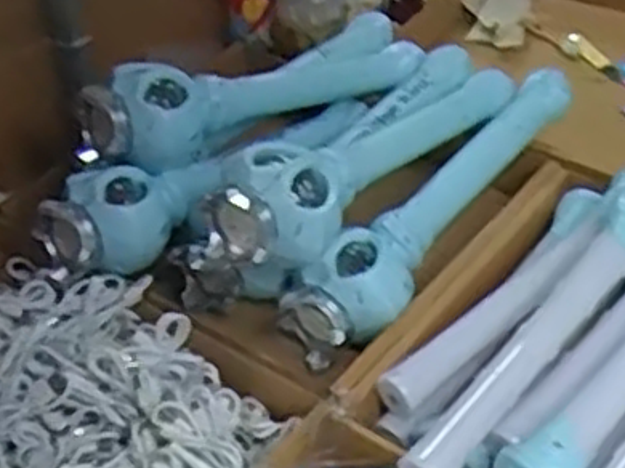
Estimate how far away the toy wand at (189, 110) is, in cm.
96.1
